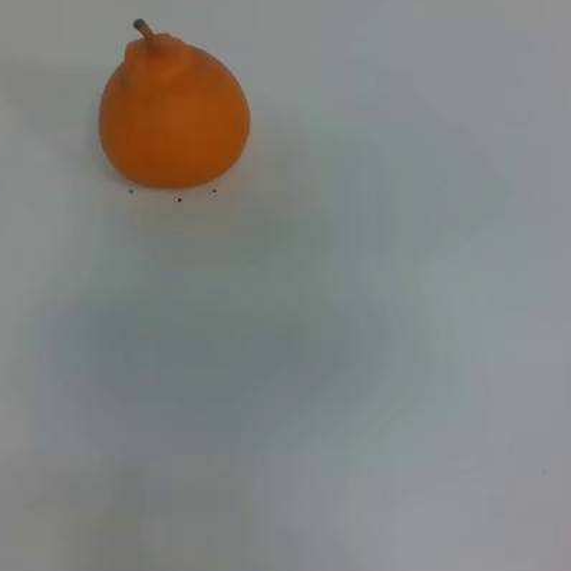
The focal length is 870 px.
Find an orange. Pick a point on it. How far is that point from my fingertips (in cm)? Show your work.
Where the fingertips would meet: at (250, 466), depth ≈ 12.0 cm
Orange: at (174, 115), depth ≈ 45.5 cm
Forward = object depth - fingertip depth = 45.5 - 12.0 = 33.5 cm
Right of the fingertips ≈ -3.3 cm
Down from the fingertips ≈ -10.0 cm
Distance = sqrt(forward^2 + right^2 + down^2) = sqrt(33.5^2 + (-3.3)^2 + (-10.0)^2) = 35.1 cm
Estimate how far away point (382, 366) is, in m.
0.424
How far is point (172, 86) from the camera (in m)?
0.452
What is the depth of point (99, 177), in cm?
49.9
